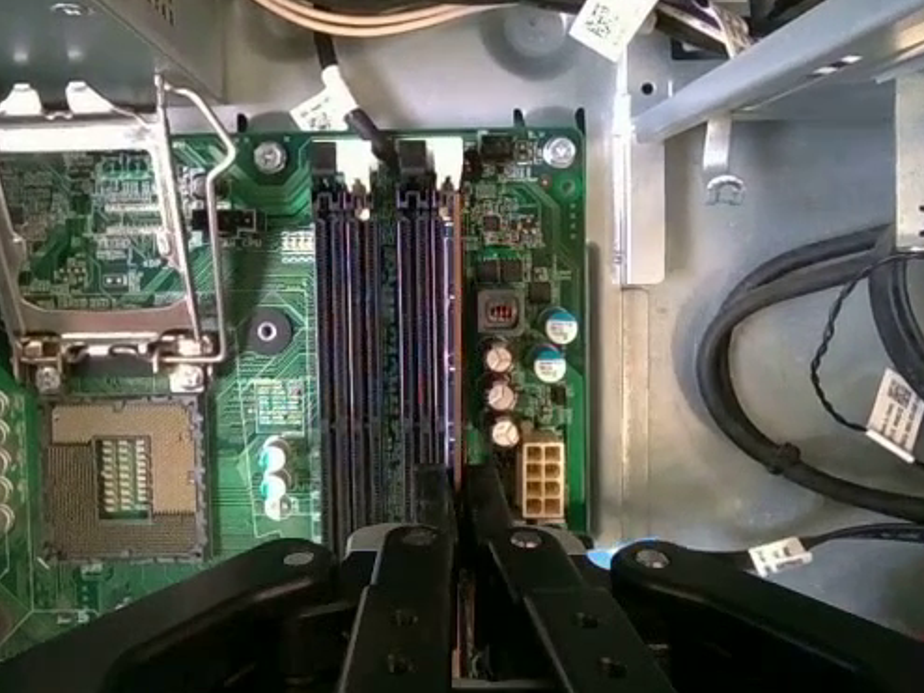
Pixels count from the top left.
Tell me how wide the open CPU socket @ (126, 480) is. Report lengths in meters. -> 0.040 meters.
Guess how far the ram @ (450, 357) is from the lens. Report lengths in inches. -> 6.7 inches.
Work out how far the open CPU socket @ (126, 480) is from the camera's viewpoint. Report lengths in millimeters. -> 186 millimeters.
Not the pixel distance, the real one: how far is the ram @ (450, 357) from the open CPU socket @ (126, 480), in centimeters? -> 8.9 centimeters.
